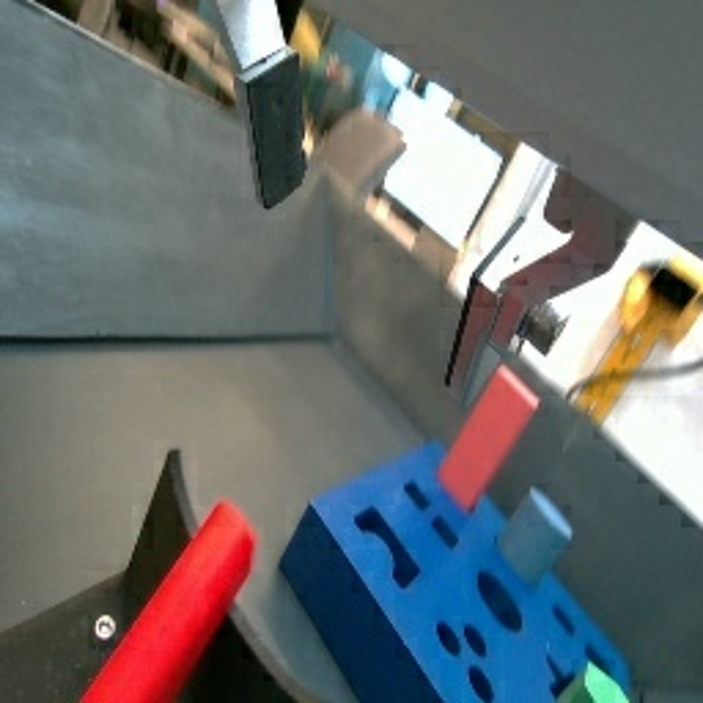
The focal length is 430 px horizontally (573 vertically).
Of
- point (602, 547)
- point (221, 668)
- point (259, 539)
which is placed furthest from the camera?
point (602, 547)

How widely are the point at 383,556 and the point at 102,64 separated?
0.40 metres

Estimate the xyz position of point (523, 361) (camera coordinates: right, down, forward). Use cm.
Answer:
(22.9, 0.9, 54.6)

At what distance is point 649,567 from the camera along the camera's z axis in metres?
0.47

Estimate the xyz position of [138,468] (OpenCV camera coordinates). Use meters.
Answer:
(-0.143, 0.061, 0.298)

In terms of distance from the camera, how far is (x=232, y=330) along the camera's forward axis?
18.91 inches

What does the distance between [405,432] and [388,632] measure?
12.61 inches

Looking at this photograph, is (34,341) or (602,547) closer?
(34,341)

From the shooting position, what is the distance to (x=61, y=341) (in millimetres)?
336

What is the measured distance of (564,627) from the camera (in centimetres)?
38.1

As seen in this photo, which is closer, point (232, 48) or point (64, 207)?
point (232, 48)

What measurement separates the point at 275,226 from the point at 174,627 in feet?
1.52

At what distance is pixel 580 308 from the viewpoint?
1.925ft

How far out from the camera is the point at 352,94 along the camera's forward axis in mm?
2120

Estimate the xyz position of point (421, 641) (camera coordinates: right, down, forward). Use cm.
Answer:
(4.8, 13.4, 26.3)

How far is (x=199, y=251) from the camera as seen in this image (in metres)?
0.45

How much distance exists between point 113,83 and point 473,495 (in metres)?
0.44

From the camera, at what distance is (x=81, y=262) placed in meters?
0.35

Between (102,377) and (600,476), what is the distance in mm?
528

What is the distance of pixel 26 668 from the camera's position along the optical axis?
0.610 feet

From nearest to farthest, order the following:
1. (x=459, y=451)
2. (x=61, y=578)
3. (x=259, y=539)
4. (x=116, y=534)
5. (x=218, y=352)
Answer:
1. (x=61, y=578)
2. (x=116, y=534)
3. (x=259, y=539)
4. (x=459, y=451)
5. (x=218, y=352)

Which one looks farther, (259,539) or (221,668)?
(259,539)

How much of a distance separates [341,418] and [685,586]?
0.40m
